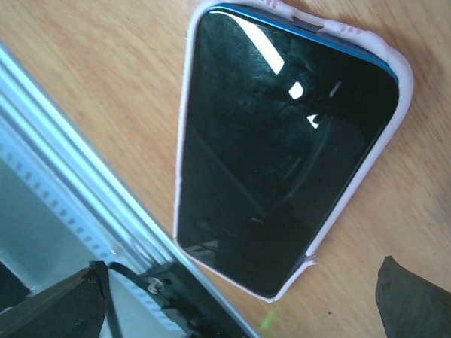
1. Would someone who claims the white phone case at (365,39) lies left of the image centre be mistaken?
Yes
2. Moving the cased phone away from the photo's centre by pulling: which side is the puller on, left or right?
Right
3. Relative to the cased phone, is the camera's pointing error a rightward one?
No
